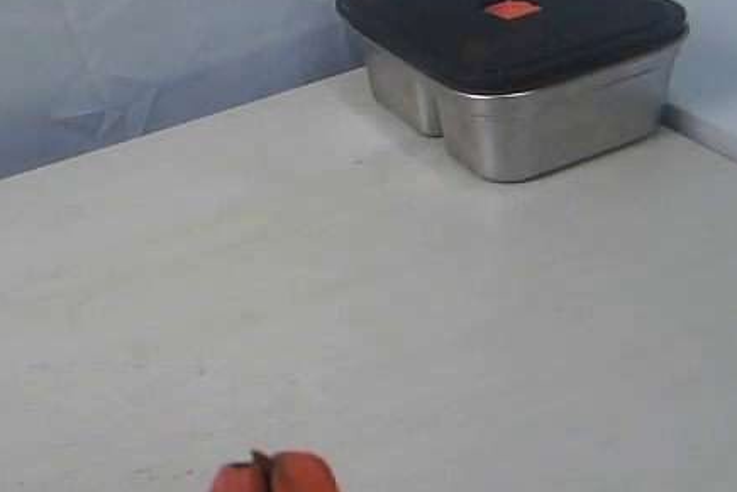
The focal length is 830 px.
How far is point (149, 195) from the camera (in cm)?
58.2
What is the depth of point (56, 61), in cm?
67.9
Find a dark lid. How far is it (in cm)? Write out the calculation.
Pixel: (570, 19)
Edges: (348, 20), (685, 20)
Apparent size = 685 - 348 = 337 px
True size ~ 22.1 cm
Distance = focal length * true size / apparent size = 830 * 22.1 / 337 = 54.4 cm
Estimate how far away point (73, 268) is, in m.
0.523
